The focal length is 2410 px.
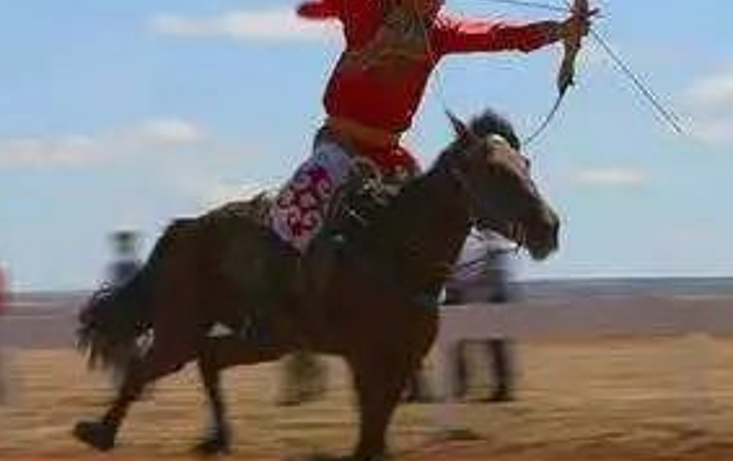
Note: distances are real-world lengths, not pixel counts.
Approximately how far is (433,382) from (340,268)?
743cm

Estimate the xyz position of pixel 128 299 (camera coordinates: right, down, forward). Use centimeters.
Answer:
(-148, 43, 1510)

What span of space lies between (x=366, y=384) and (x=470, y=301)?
956 cm

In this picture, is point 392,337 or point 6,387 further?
point 6,387

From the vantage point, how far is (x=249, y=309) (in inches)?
555

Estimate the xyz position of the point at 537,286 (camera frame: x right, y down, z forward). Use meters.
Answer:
(4.60, 1.50, 64.76)

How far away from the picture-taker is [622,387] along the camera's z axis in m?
23.1

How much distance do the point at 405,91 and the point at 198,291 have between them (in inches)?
84.6

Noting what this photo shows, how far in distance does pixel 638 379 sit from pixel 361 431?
1213 centimetres

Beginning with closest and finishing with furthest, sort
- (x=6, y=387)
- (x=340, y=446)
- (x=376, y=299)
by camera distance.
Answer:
(x=376, y=299) < (x=340, y=446) < (x=6, y=387)

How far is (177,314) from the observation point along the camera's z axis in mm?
14673

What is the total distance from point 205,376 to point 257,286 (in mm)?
1252

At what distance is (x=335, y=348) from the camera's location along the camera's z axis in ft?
43.3

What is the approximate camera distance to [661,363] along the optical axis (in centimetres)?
2793

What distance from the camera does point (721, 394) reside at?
21172mm

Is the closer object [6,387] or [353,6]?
[353,6]

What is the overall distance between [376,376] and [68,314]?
9.16 metres

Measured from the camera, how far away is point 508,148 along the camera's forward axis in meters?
12.6

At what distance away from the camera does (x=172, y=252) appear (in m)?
14.8

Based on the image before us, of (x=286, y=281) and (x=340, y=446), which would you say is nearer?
(x=286, y=281)

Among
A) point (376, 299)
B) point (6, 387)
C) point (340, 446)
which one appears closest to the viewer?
point (376, 299)

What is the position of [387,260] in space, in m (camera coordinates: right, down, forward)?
(0.11, 0.16, 12.89)

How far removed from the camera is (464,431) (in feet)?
62.5
